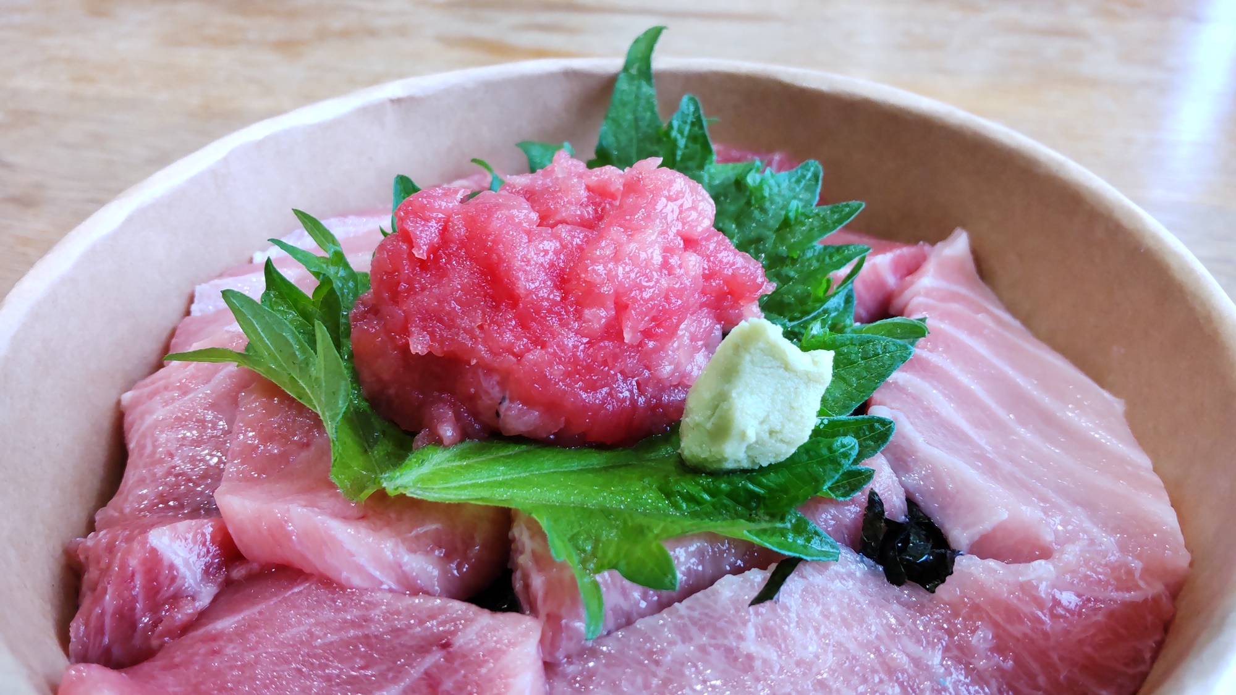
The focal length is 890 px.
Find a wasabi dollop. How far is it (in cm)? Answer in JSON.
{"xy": [753, 400], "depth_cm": 10.1}
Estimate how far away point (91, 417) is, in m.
0.13
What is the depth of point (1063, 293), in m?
0.15
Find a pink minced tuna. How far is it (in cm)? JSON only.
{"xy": [549, 304], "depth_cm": 11.1}
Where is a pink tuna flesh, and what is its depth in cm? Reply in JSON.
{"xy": [334, 647], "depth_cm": 10.4}
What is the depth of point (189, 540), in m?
0.11
